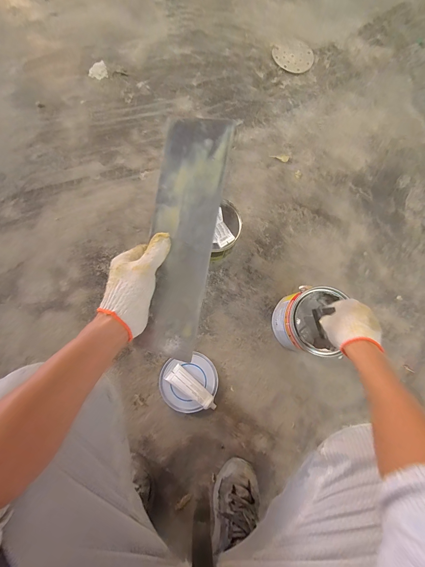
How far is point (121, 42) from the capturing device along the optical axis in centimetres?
86.9

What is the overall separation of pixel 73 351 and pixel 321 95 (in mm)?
1049

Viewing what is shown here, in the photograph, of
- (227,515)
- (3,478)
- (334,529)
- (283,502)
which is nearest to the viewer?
(3,478)

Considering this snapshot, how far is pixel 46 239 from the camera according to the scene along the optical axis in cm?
73.2

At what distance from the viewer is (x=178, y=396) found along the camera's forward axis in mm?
659

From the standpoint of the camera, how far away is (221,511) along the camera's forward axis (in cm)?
56.5

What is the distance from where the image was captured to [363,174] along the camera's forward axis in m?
0.81

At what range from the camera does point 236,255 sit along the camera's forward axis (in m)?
0.75

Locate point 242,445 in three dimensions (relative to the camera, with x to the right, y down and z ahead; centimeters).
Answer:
(7.6, 41.8, 65.3)

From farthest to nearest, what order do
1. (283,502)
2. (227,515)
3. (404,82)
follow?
(404,82), (227,515), (283,502)

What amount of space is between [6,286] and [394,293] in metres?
1.10

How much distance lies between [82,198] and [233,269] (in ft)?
1.66

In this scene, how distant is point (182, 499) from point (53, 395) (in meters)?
0.53

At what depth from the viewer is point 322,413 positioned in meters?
0.69

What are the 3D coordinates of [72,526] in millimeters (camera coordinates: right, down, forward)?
(-179, 309, 323)

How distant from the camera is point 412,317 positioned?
729 mm

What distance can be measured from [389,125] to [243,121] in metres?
0.49

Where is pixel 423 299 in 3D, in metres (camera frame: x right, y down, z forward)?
(0.619, 0.047, 0.742)

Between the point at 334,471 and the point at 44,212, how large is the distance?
90.7 centimetres

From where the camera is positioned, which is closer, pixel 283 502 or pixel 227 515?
pixel 283 502

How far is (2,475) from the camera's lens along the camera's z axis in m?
0.26

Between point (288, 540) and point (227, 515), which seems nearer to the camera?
point (288, 540)

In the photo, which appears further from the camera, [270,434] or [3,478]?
[270,434]
